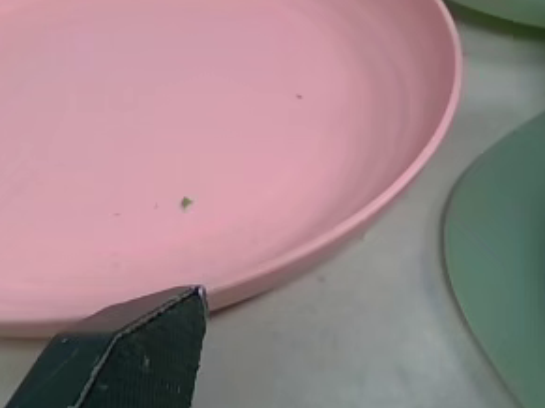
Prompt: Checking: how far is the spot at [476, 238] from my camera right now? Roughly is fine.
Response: approximately 19 centimetres

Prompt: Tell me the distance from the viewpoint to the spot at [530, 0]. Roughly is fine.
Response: approximately 24 centimetres

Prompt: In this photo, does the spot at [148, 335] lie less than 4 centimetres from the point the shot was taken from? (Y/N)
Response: N

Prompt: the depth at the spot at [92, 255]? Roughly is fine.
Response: approximately 20 centimetres

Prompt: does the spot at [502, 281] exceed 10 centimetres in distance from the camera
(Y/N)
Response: Y

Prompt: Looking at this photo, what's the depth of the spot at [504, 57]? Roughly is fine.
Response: approximately 25 centimetres

